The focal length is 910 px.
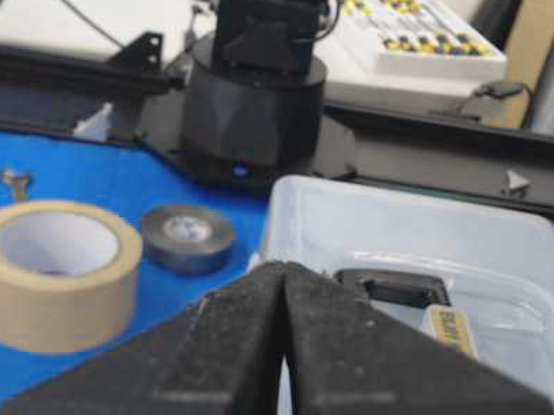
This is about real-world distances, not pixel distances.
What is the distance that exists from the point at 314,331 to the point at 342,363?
0.043 ft

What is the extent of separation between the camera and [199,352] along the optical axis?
0.340 feet

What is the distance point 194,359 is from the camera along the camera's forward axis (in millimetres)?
101

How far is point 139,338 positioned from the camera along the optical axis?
0.11 metres

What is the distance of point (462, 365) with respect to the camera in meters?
0.10

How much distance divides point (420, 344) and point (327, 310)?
0.02 meters

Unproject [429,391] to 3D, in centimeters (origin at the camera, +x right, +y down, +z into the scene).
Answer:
(1.5, 1.8, 9.0)

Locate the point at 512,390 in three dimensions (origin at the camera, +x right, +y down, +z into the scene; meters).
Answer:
(0.023, 0.018, 0.089)

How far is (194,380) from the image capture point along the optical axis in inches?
3.68

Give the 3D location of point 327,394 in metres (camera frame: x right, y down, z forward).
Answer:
(0.005, 0.019, 0.091)

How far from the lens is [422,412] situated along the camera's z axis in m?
0.08

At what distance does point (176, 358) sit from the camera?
0.10m

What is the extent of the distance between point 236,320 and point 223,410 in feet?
0.10

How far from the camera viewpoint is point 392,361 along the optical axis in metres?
0.10

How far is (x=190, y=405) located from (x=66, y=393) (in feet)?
0.04

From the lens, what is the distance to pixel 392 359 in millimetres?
100
